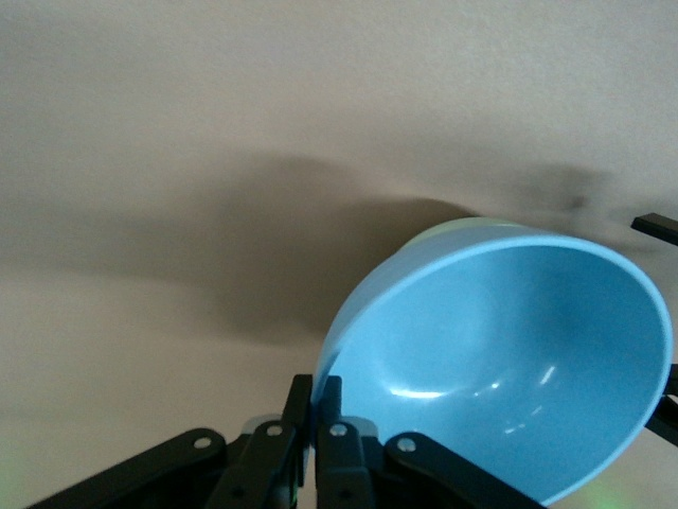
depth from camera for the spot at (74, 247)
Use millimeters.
250 mm.
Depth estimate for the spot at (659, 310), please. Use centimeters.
13.2 cm.
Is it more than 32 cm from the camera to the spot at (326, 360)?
No.
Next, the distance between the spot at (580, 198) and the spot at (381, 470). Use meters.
0.249 m.
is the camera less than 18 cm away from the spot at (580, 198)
No.
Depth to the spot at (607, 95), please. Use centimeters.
25.0 cm.
